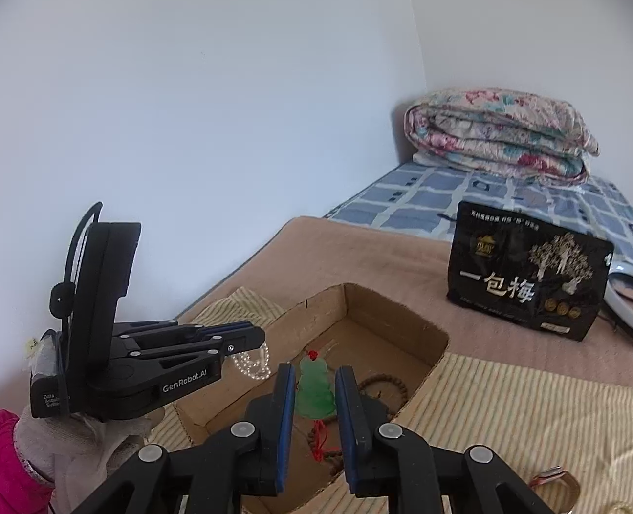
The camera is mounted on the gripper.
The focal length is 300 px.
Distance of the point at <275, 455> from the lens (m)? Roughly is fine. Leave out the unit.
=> 0.06
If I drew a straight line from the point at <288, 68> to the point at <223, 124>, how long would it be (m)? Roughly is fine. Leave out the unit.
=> 0.23
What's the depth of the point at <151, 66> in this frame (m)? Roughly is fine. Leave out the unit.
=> 0.35
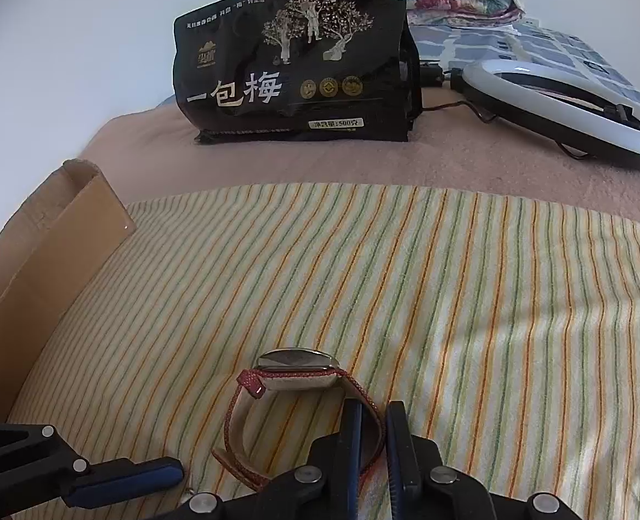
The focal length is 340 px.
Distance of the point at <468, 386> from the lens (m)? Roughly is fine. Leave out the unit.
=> 0.12
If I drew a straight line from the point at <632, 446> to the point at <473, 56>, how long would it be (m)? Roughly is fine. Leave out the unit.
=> 0.63
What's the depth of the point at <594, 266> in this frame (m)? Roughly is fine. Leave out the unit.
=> 0.14
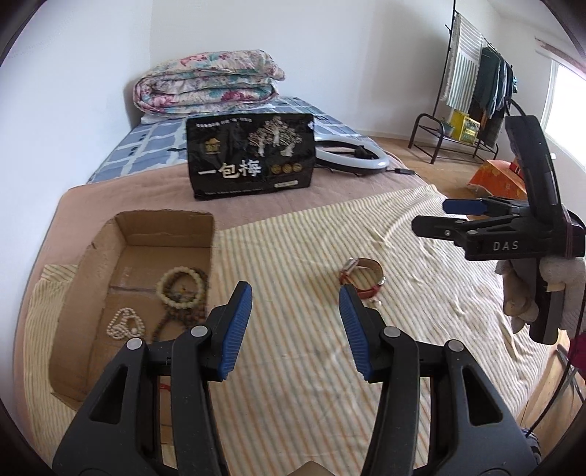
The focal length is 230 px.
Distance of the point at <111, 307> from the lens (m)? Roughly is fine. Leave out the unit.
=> 0.20
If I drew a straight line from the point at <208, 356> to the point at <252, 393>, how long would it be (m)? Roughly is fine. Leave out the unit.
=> 0.16
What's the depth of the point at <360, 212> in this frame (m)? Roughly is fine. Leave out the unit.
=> 0.40
